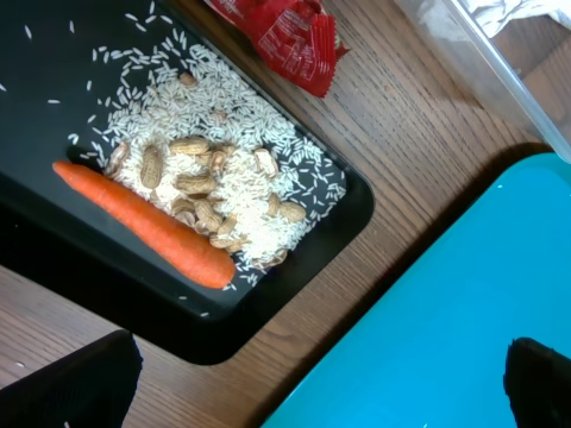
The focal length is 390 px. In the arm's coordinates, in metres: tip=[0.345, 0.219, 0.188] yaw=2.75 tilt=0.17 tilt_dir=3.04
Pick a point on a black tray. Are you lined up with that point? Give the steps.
Black tray: pixel (51, 237)
Going straight down, the gripper lands at: (279, 155)
Offset right in the image ~ -0.159 m
Offset up in the image ~ -0.054 m
Image right, in the arm's axes = (cos(yaw), sin(yaw)) = (cos(2.75), sin(2.75)) = (-0.924, 0.382)
Image up, in the arm's axes = (-sin(yaw), cos(yaw)) = (-0.382, -0.924)
Move = offset right * image right + offset up * image up = -0.159 * (-0.924, 0.382) + (-0.054) * (-0.382, -0.924) = (0.168, -0.011) m
Goal = tip + move = (0.345, 0.219) + (0.168, -0.011) = (0.513, 0.208) m
Length of the move = sqrt(0.168**2 + (-0.011)**2) = 0.168 m
Lined up (within 0.02 m)? 0.168 >= 0.02, so no
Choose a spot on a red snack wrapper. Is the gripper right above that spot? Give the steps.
Red snack wrapper: pixel (289, 29)
Going straight down, the gripper lands at: (279, 155)
Offset right in the image ~ 0.007 m
Offset up in the image ~ 0.078 m
Image right, in the arm's axes = (cos(yaw), sin(yaw)) = (cos(2.75), sin(2.75)) = (-0.924, 0.382)
Image up, in the arm's axes = (-sin(yaw), cos(yaw)) = (-0.382, -0.924)
Move = offset right * image right + offset up * image up = 0.007 * (-0.924, 0.382) + 0.078 * (-0.382, -0.924) = (-0.036, -0.069) m
Goal = tip + move = (0.345, 0.219) + (-0.036, -0.069) = (0.309, 0.150) m
Length of the move = sqrt((-0.036)**2 + (-0.069)**2) = 0.078 m
Lined up (within 0.02 m)? 0.078 >= 0.02, so no
